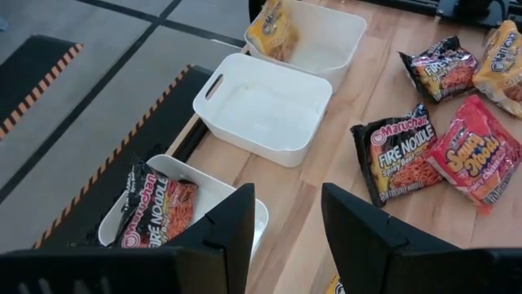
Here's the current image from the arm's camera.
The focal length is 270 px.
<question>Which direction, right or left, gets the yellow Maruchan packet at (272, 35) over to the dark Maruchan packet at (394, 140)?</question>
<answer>right</answer>
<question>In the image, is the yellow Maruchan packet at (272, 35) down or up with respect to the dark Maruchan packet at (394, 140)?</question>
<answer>up</answer>
